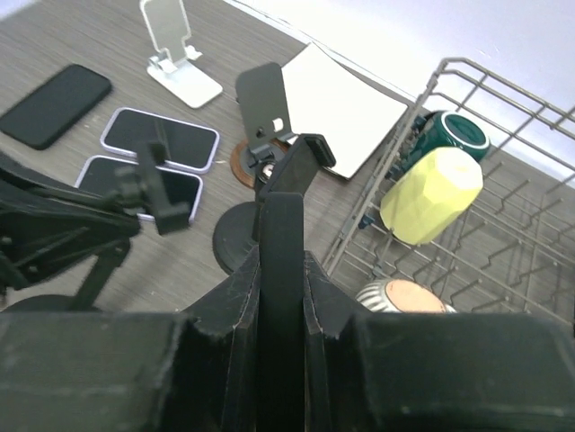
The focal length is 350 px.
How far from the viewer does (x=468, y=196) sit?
377 millimetres

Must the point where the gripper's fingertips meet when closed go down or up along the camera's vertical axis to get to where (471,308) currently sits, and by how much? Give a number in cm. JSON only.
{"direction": "down", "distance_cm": 10.2}

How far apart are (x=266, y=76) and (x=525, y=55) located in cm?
42.9

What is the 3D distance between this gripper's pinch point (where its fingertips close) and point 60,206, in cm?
16.6

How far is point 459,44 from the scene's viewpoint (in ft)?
1.91

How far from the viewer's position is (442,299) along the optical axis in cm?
45.6

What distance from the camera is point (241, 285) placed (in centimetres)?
9.8

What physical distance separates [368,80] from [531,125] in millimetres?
293

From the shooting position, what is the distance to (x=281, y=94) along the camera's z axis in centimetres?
44.1

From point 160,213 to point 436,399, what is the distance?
22.7 centimetres

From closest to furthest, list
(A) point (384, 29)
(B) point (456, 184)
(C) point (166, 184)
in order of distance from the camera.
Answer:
(B) point (456, 184) → (C) point (166, 184) → (A) point (384, 29)

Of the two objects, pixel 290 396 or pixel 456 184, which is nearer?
pixel 290 396

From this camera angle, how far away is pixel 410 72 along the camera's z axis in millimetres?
658

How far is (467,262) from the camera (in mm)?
459

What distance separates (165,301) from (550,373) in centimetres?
41.6

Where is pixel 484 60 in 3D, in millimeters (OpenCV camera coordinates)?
(327, -258, 581)

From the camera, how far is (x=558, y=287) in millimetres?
497

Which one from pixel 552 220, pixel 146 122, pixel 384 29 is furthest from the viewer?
pixel 384 29

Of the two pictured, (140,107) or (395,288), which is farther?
(140,107)

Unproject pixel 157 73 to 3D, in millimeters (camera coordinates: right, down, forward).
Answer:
(-206, -224, 550)

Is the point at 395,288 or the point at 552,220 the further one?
the point at 552,220

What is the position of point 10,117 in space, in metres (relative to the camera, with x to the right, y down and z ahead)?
(-0.372, -0.131, 0.465)

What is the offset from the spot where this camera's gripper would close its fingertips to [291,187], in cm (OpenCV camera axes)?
(0.5, -4.0, 13.2)

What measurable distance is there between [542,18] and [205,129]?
51.4 centimetres

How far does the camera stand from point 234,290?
3.75 inches

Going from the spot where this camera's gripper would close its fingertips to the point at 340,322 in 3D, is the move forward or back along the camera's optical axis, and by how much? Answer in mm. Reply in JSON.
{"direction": "back", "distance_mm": 76}

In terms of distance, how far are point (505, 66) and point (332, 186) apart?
35.9 cm
